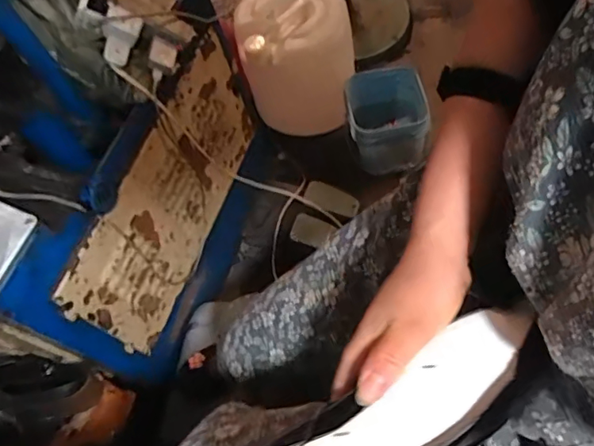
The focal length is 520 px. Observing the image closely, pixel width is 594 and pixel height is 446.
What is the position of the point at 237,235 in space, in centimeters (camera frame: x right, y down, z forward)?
(-14.3, 3.4, 139.4)

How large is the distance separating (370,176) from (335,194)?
0.682 feet

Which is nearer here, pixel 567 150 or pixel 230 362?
pixel 567 150

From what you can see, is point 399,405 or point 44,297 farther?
point 44,297

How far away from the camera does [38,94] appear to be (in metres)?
0.879

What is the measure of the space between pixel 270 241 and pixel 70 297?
2.077 ft

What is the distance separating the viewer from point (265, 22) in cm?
140.2

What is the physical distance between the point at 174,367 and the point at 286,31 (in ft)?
2.817

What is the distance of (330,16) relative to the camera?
1.375 metres

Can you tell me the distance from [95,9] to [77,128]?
188 millimetres

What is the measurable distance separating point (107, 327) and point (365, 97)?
0.902m

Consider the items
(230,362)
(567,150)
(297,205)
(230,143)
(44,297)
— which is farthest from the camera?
(297,205)

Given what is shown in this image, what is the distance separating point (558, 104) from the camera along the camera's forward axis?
242 mm

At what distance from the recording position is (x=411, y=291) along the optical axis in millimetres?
335

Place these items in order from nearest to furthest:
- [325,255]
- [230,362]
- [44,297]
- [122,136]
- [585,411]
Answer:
[585,411] → [325,255] → [230,362] → [44,297] → [122,136]

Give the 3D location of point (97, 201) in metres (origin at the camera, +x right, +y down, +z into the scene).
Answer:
(-0.273, -0.027, 0.806)

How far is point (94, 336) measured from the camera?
91.7cm

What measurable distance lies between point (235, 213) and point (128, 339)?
0.479 m

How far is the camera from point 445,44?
1.780m

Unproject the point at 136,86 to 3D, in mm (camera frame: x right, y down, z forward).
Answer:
(-250, -217, 921)

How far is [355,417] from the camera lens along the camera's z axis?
32.8 cm

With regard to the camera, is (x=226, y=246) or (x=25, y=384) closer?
(x=25, y=384)

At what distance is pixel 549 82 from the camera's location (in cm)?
25.1
